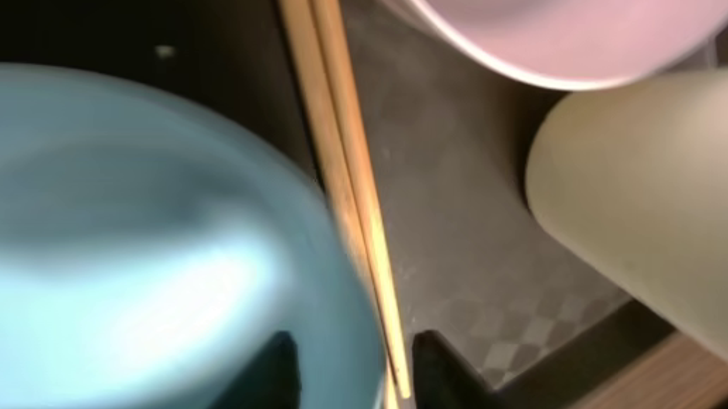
### Along the optical axis, what's the offset from the spot at pixel (449,35) to the spot at pixel (637,48) (mm)?
22 millimetres

### How far into the scene is the spot at pixel (629,54), counting from the camera (mm)?
104 millimetres

### Between the spot at pixel (637,48) and the spot at pixel (669,271), what's the distance (mm)?
51 millimetres

